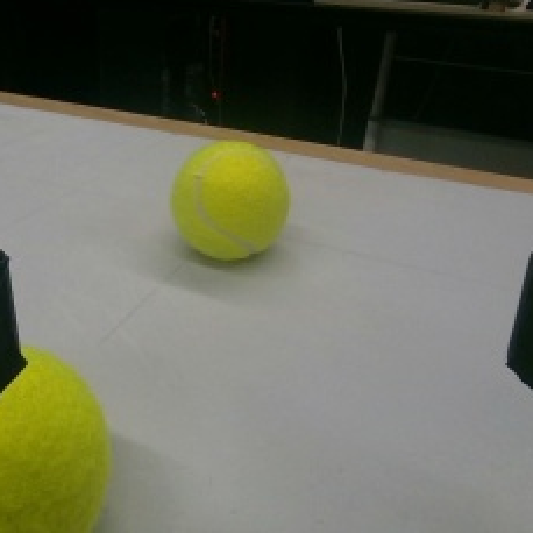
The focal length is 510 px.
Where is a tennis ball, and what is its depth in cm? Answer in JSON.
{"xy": [229, 201], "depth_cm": 25.4}
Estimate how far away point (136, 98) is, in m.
1.53
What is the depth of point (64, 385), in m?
0.14
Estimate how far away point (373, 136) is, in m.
1.57
